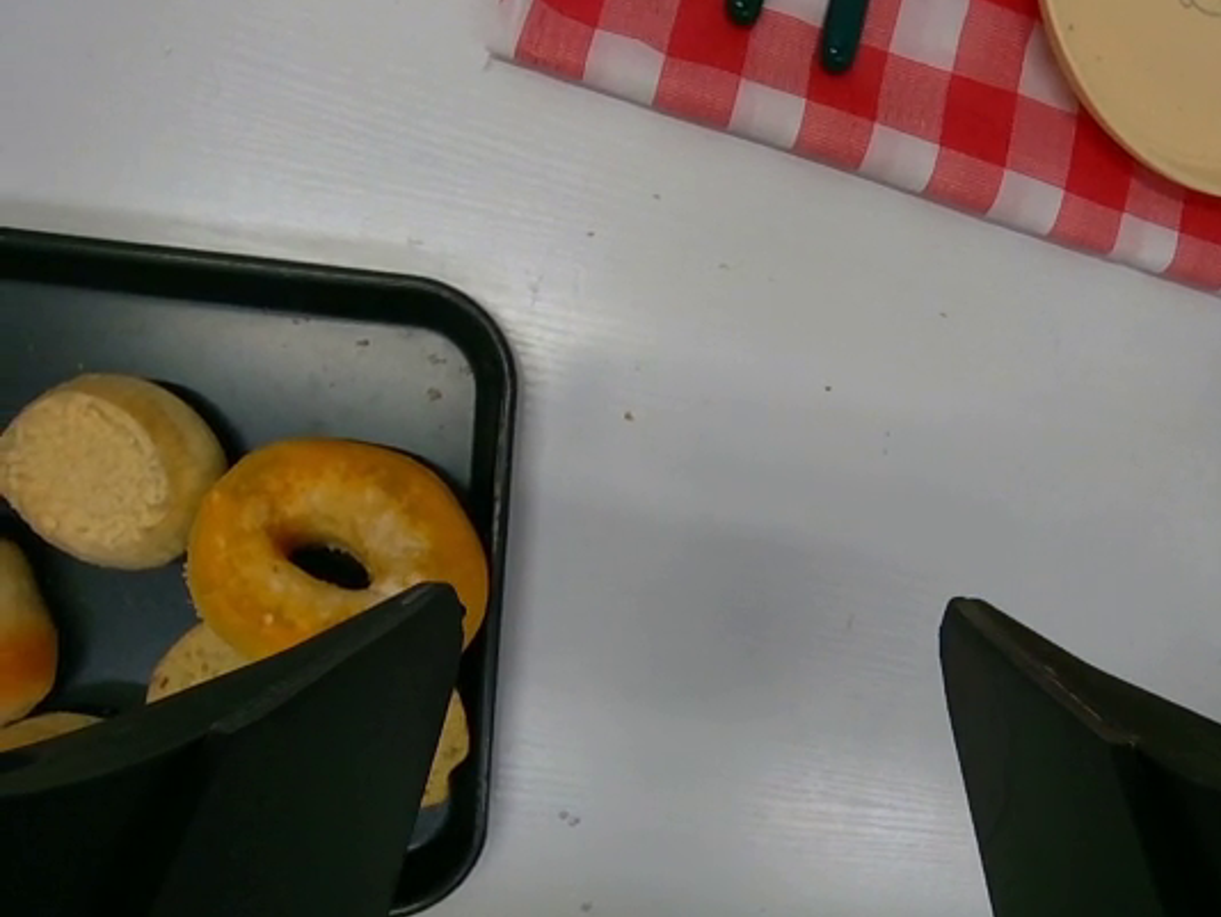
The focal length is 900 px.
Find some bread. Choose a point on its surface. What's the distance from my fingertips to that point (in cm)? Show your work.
Where the fingertips would meet: pixel (695, 609), depth ~ 14.9 cm
Bread: pixel (108, 465), depth ~ 28.5 cm
Ahead = object depth - fingertip depth = 28.5 - 14.9 = 13.6 cm
Right of the fingertips ~ -19.4 cm
Down from the fingertips ~ -3.1 cm
Straight-line distance = sqrt(ahead**2 + right**2 + down**2) = sqrt(13.6**2 + (-19.4)**2 + (-3.1)**2) = 23.9 cm
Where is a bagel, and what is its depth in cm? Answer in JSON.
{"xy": [369, 501], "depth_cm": 30.2}
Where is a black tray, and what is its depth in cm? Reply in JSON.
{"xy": [282, 351], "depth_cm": 32.5}
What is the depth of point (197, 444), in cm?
30.1
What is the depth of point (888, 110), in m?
0.347
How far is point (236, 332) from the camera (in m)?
0.322
